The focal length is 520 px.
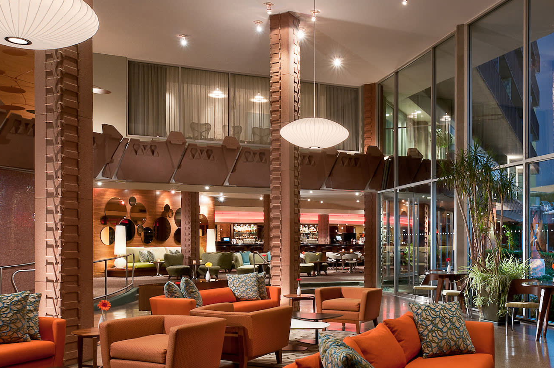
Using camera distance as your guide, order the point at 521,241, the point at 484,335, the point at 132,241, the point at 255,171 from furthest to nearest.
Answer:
the point at 132,241 → the point at 255,171 → the point at 521,241 → the point at 484,335

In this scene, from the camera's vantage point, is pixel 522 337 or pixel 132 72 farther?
pixel 132 72

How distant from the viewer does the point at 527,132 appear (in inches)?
313

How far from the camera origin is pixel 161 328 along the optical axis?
17.5 ft

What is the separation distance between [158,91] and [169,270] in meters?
4.67

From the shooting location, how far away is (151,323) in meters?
5.24

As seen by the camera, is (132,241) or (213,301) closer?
(213,301)

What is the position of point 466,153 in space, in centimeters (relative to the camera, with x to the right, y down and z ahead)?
(343, -55, 901)

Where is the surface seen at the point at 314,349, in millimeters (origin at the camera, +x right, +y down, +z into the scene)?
(475, 2051, 6223)

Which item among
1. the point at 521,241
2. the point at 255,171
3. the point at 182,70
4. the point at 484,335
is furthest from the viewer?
the point at 182,70

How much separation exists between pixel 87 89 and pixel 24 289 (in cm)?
504

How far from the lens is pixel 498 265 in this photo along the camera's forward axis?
25.1 ft

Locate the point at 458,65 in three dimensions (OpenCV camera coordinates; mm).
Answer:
(3455, -2232, 9602)

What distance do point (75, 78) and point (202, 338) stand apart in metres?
2.90

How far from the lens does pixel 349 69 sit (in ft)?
41.6

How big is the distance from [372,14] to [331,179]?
3881 mm

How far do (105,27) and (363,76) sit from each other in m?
5.90

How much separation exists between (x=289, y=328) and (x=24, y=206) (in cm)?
569

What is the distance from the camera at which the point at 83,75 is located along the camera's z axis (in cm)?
567

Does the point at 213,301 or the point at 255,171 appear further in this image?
the point at 255,171

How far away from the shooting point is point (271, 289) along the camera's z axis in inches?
302

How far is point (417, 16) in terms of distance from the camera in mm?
9454

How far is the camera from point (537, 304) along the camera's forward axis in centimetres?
684
